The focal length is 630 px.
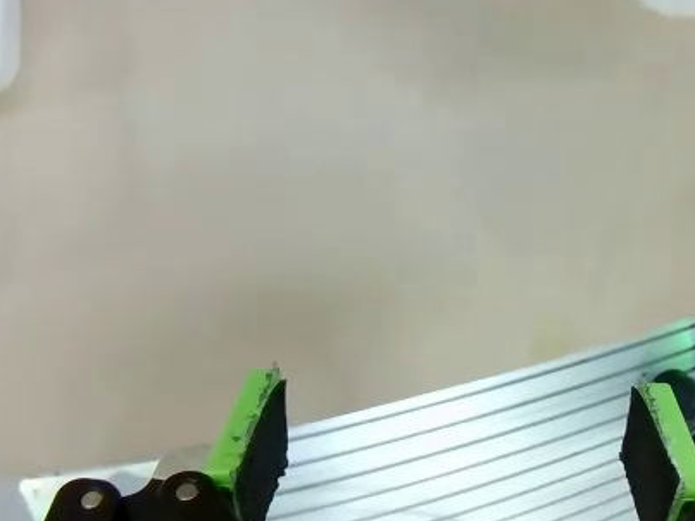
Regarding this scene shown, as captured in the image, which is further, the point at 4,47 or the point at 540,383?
the point at 540,383

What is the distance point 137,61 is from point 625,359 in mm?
617

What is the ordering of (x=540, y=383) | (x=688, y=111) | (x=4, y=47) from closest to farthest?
(x=4, y=47) → (x=688, y=111) → (x=540, y=383)

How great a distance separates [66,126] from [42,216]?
0.067 metres

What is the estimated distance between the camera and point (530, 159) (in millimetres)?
474

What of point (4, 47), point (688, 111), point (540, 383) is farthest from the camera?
point (540, 383)

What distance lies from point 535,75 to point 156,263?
32.3 cm

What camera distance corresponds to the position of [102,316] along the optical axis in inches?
17.52

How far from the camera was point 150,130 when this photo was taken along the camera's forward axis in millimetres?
426

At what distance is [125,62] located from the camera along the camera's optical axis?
1.360 feet

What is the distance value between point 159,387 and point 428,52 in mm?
324

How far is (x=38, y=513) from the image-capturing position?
23.53 inches

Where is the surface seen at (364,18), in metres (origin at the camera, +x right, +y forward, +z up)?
(0.010, 0.434, 0.177)

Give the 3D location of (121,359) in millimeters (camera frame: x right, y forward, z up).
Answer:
(-173, 453, -75)

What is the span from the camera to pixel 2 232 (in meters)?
0.422

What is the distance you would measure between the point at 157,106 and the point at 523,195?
0.939 feet

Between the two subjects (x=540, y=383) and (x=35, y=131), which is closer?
(x=35, y=131)

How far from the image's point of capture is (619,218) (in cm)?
49.6

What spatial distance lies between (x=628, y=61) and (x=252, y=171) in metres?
0.322

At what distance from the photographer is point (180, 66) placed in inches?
16.58

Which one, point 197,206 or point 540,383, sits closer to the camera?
point 197,206

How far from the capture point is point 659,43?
0.472 metres

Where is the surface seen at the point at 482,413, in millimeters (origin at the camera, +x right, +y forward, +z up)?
(147, 672, -171)
